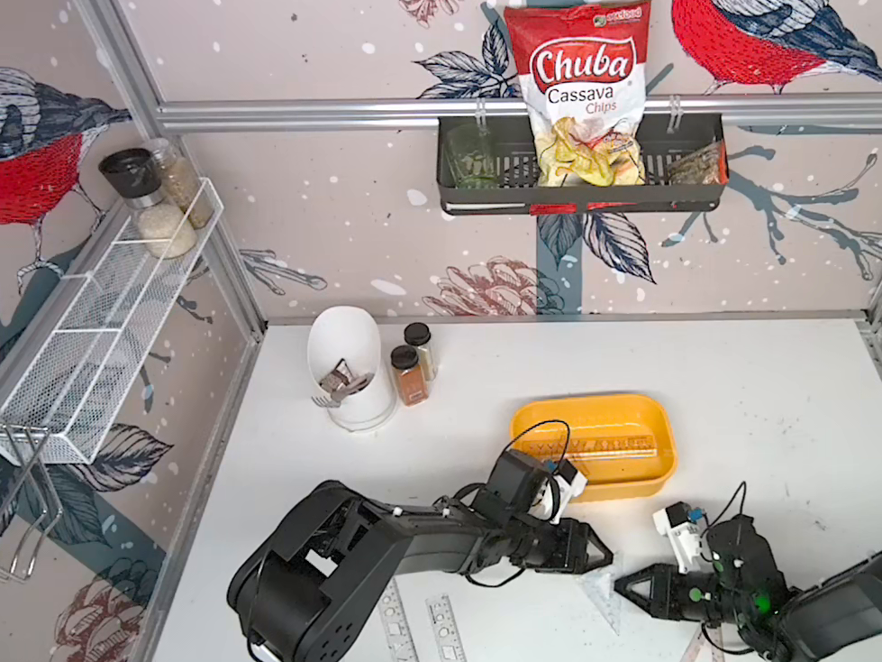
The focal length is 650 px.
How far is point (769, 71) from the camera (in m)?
0.943
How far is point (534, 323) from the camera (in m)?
1.280
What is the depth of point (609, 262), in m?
1.207
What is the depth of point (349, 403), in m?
1.001
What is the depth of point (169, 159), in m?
0.859
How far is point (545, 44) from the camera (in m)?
0.806
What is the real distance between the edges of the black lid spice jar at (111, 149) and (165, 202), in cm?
9.0
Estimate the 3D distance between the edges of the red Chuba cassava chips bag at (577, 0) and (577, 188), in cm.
22.5
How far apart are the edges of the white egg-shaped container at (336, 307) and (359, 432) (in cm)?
20.8
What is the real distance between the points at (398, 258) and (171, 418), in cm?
45.5
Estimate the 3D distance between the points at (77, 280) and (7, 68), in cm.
23.3
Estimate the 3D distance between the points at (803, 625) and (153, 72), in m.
1.071
